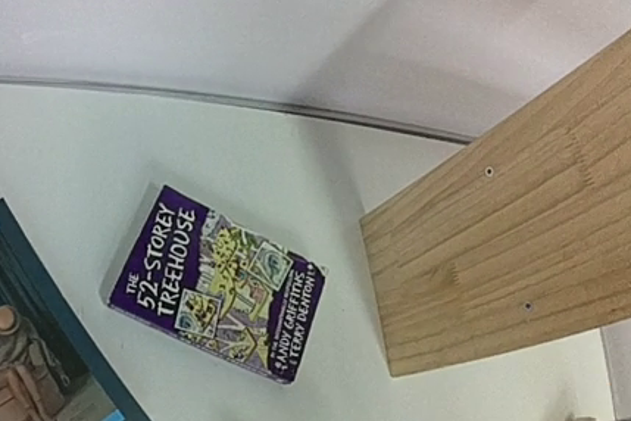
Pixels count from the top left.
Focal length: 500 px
Which half, top or bottom, does the purple Treehouse book occupy after the frame is given a three-quarter turn anticlockwise? Format: JSON
Answer:
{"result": "top"}
To slide the purple Treehouse book to the nearest side edge of the photo, which way should it move, right or left? Format: JSON
Answer:
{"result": "left"}
